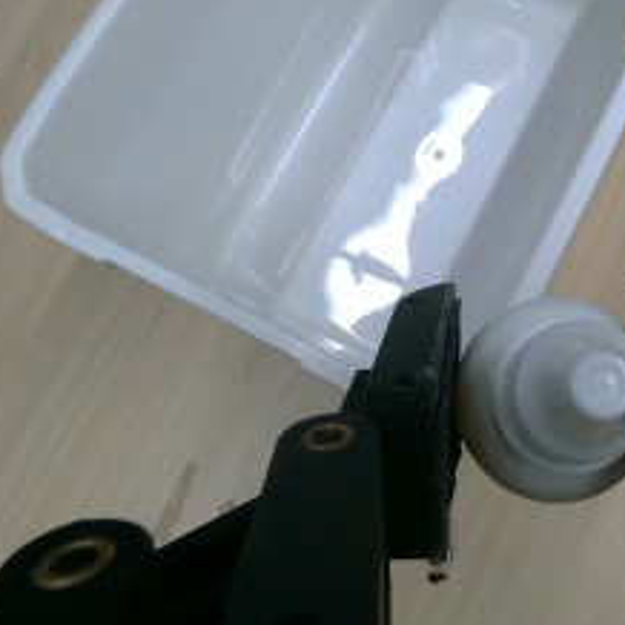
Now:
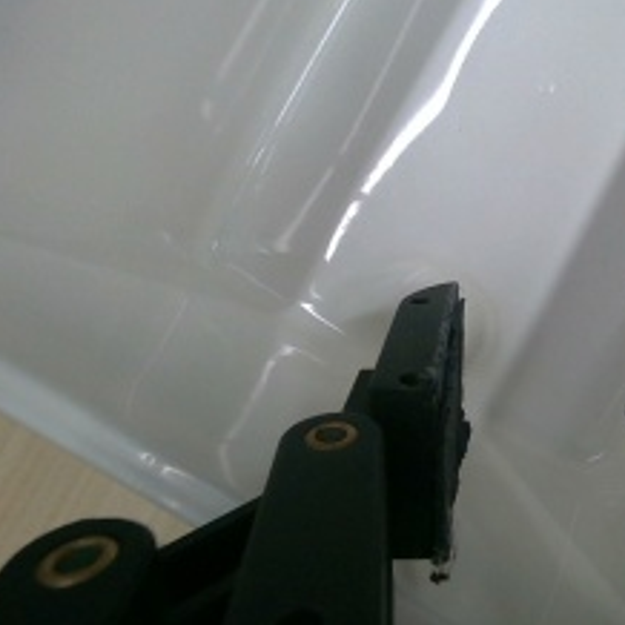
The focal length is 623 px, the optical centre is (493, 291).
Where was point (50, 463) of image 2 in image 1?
[119, 410]
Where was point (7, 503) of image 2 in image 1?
[89, 439]
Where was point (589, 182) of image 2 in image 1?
[470, 210]
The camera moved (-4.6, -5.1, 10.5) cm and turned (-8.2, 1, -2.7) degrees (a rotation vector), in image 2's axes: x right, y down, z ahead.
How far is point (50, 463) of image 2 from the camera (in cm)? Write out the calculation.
Same point in image 1: (119, 410)
Lens distortion: small
Corrected for the turn = (119, 410) rotated by (8.2, -1, 2.7) degrees = (107, 302)
Disparity in y = 302 − 463 = -161 px
Pixels from centre = 302 − 291 = 11 px
Depth = (focal length × move down − pixels from centre × move ahead) ÷ disparity = (623 × (-5.1) − 11 × 10.5) ÷ (-161) = (-3177.3 − 115.5) ÷ (-161) = -3292.8 ÷ (-161) = 20.5 cm
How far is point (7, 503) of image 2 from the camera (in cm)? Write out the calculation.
Same point in image 1: (89, 439)
Lens distortion: too large to triangulate
Depth by eye ≈ 20.6 cm
